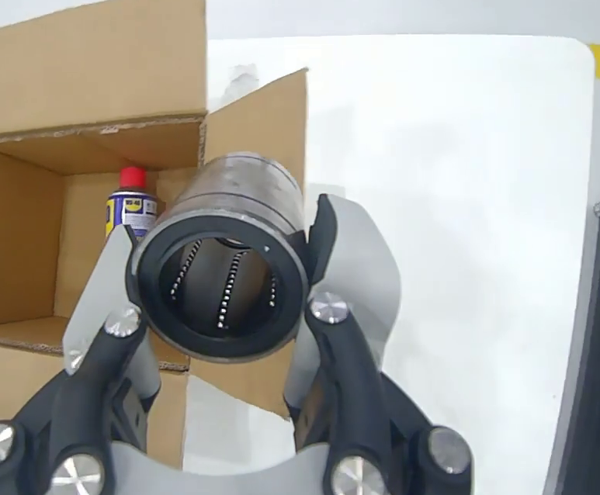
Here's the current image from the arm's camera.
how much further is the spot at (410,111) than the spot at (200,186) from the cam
13.7 in
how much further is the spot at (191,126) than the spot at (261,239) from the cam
9.8 in
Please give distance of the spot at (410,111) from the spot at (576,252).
9.3 in
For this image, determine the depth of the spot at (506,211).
17.3 in
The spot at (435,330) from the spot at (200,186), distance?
15.5 in
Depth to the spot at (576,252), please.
16.9 in
